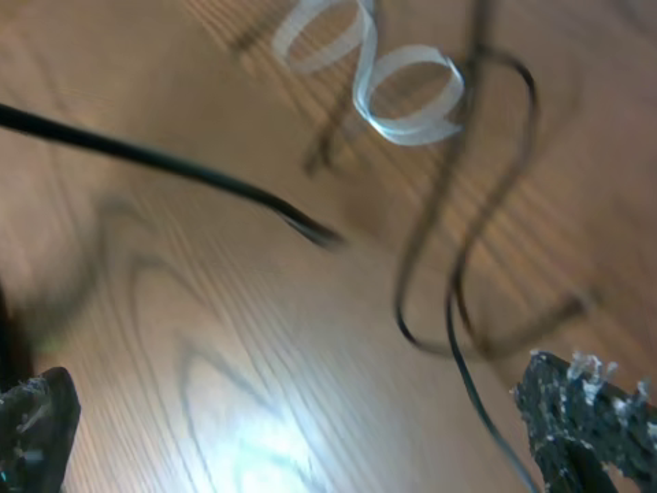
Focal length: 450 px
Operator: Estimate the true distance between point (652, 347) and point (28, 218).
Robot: about 0.60 metres
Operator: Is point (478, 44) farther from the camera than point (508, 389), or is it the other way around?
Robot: point (478, 44)
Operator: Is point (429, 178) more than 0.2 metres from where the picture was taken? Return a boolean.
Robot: true
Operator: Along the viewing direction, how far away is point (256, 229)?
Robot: about 0.40 metres
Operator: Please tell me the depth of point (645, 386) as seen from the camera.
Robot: about 0.28 metres
